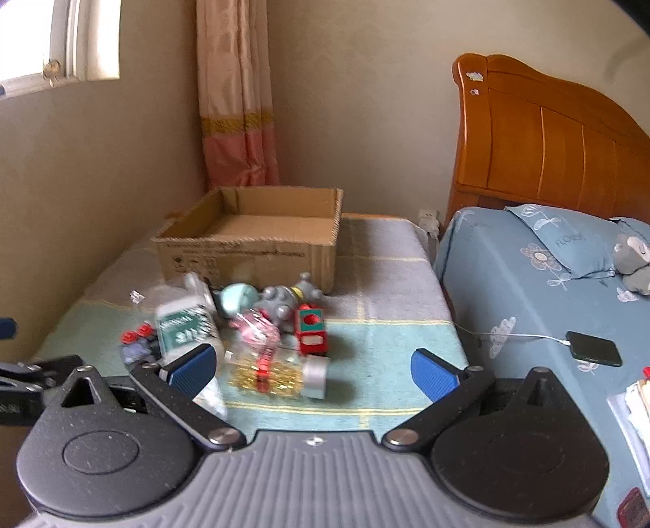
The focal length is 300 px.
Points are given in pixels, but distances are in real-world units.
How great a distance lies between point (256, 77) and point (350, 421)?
34.80 inches

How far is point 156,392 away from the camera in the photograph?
7.1cm

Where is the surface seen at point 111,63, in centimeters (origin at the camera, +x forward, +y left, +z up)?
(39.7, 41.8, 44.5)

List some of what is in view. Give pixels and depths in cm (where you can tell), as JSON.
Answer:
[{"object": "curtain", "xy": [236, 102], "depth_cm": 73.6}, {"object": "cable", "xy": [518, 334]}, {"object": "wooden headboard", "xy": [548, 142], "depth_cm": 82.2}, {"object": "bead jar", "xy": [276, 374], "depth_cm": 25.0}]

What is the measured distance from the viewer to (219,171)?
2.928 ft

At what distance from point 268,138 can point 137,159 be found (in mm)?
463

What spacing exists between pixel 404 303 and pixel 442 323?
0.060 meters

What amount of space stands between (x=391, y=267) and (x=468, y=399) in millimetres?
401

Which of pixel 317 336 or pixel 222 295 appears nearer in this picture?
pixel 317 336

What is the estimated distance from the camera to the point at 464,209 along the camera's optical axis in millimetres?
966

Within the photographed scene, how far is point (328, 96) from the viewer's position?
1.008 m

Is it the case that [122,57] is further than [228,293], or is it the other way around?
[122,57]

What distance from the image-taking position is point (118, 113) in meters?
0.473

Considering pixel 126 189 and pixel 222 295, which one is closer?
pixel 222 295

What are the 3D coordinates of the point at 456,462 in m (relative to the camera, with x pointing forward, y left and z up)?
(0.045, -0.027, -0.035)

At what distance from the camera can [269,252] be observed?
0.367m

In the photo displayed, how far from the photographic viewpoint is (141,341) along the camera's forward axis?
0.286m

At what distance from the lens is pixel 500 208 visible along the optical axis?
3.178ft
